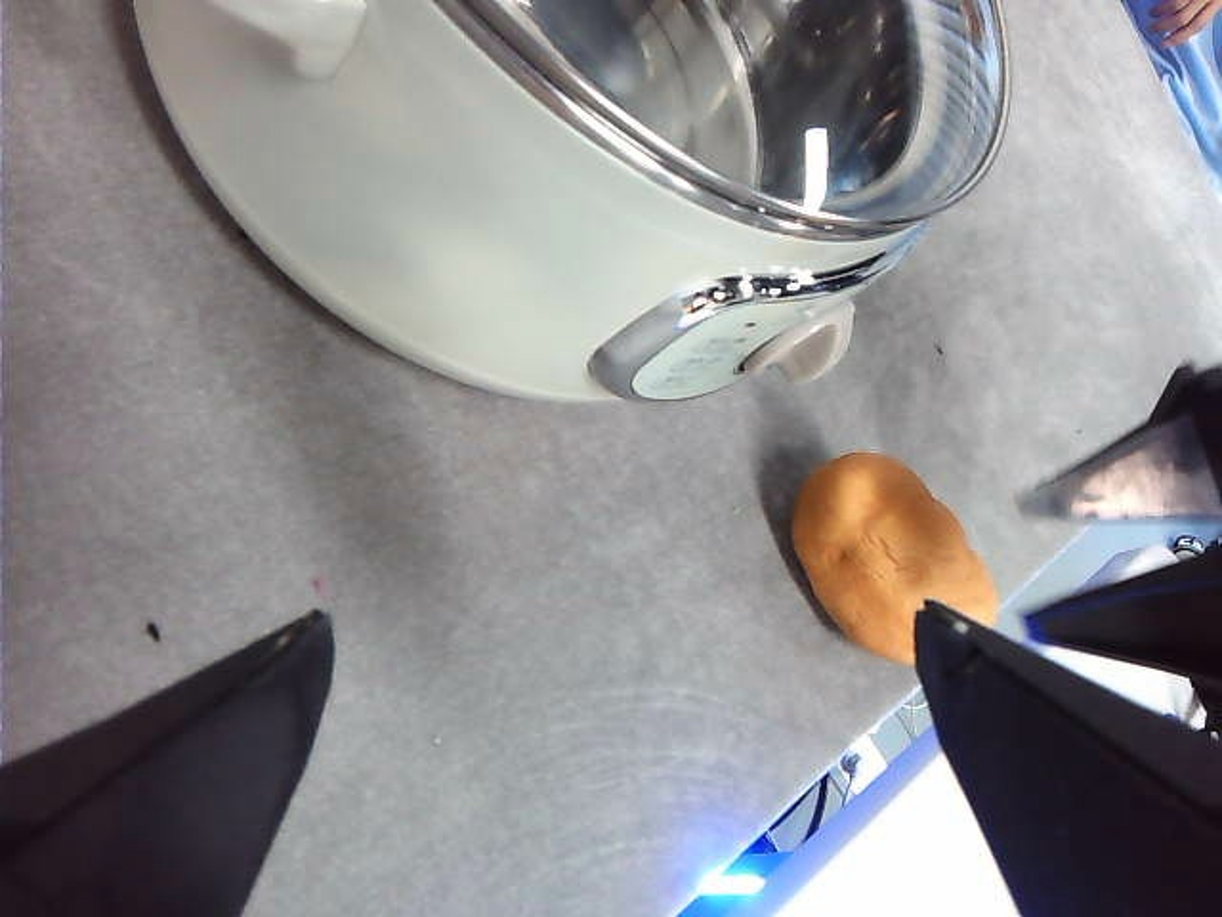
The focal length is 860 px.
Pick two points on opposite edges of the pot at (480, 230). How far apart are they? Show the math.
Actual size ≈ 20.6 cm
Edge pixels: (220, 201), (957, 201)
Apparent size = 957 − 220 = 737 px
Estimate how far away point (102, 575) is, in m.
0.23
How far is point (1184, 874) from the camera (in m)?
0.08
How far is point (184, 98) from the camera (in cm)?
22.9
